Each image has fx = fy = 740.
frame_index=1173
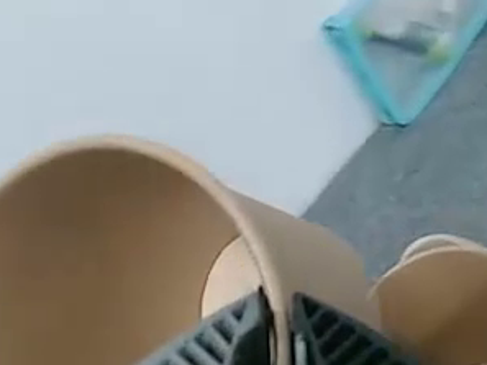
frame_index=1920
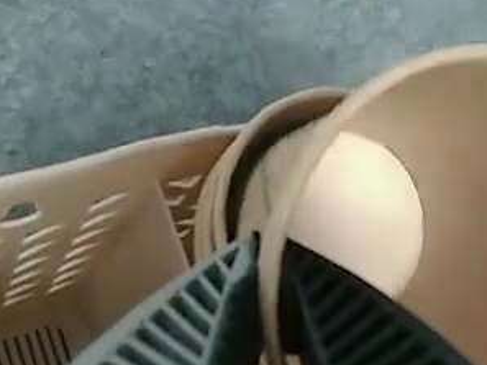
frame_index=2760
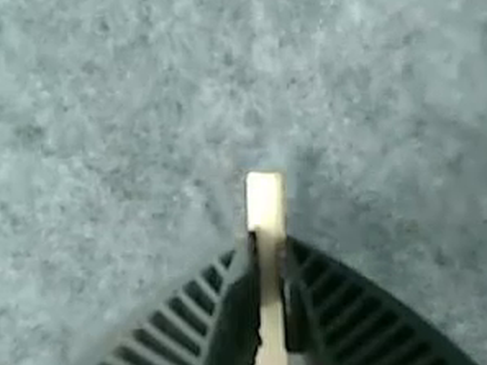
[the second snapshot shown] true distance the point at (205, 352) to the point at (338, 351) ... 18 millimeters
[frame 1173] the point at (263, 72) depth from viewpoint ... 609 millimeters
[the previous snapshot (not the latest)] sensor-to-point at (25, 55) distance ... 372 millimeters
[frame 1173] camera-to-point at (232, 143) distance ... 606 millimeters
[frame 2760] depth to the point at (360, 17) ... 128 millimeters
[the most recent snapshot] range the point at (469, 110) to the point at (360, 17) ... 27 millimeters
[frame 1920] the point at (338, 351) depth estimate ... 101 millimeters
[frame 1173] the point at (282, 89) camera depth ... 625 millimeters
